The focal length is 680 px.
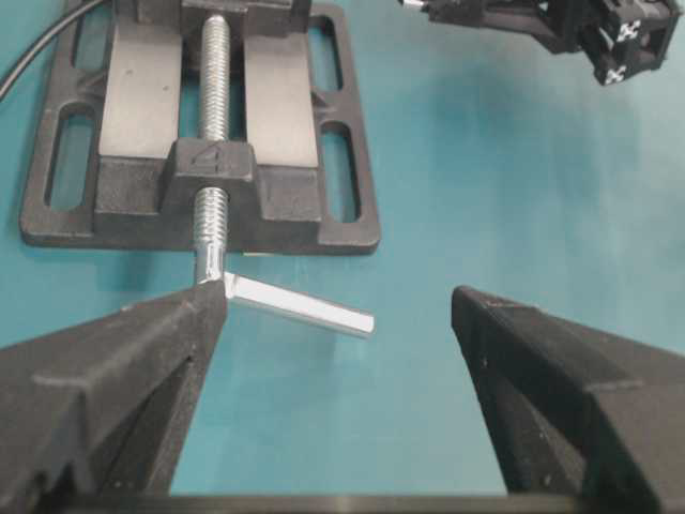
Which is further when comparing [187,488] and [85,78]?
[85,78]

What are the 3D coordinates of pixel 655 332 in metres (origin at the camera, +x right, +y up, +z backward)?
(0.160, -0.039, -0.334)

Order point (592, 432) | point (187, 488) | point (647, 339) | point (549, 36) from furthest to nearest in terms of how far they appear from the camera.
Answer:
point (549, 36) → point (647, 339) → point (187, 488) → point (592, 432)

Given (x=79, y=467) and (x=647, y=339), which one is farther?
(x=647, y=339)

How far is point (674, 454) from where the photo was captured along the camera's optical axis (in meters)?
0.089

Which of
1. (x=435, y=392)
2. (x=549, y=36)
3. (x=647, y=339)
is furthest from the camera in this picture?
(x=549, y=36)

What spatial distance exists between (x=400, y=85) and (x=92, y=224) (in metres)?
0.207

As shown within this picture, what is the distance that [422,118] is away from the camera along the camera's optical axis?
0.396 meters

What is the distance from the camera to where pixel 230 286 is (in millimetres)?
253

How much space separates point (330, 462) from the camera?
0.266m

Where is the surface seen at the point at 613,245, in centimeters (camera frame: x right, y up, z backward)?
(15.1, 0.4, -36.3)

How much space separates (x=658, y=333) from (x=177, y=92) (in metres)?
0.265

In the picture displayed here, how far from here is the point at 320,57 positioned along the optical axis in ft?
1.376

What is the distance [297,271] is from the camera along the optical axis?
315 mm

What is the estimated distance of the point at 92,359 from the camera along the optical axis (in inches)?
4.04

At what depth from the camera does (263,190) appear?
30.5cm

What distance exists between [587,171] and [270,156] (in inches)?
7.57

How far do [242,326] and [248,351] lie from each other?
0.042 feet

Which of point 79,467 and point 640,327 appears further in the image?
point 640,327

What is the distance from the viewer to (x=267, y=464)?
26.1 cm

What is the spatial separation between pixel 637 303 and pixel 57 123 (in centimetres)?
30.2

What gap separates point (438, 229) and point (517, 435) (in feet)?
0.728

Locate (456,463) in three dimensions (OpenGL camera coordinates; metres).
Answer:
(0.051, -0.085, -0.276)
